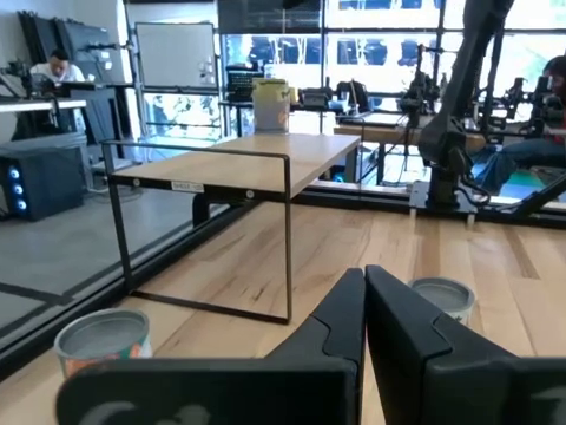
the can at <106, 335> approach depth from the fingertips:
16.3 centimetres
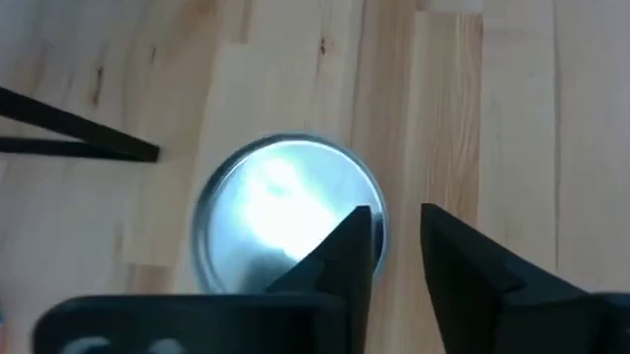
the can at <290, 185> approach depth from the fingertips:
10.9 centimetres
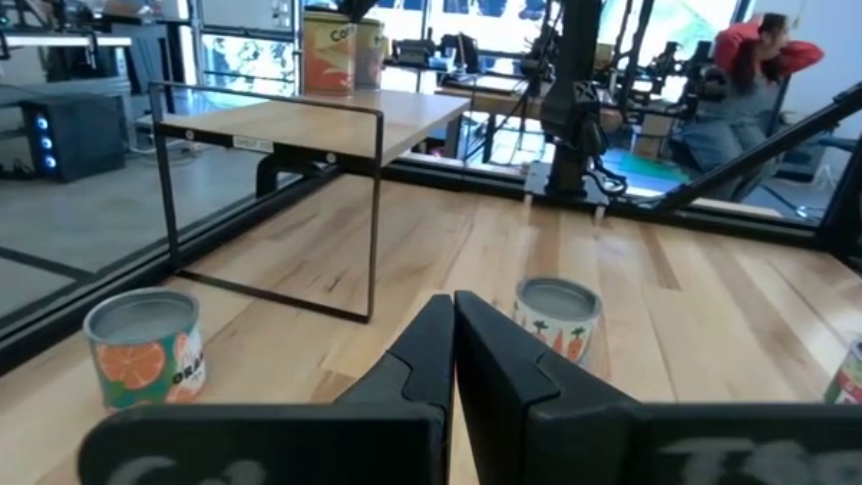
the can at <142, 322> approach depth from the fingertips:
17.4 centimetres
